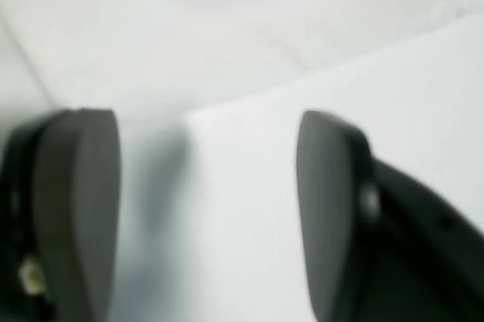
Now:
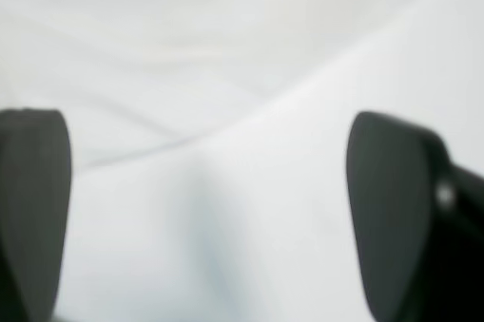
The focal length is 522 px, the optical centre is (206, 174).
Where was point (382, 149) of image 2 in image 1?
on the gripper
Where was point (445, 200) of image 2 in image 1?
on the gripper
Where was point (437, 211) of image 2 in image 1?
on the gripper
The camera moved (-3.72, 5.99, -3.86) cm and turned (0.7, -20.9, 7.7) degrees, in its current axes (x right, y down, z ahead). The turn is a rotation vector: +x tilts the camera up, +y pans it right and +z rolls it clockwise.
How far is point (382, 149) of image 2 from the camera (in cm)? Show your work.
Same point in image 1: it moves with the camera, so can't triangulate
Depth by eye ≈ 9.5 cm
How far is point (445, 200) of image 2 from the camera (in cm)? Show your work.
Same point in image 1: it moves with the camera, so can't triangulate
Depth by eye ≈ 7.5 cm
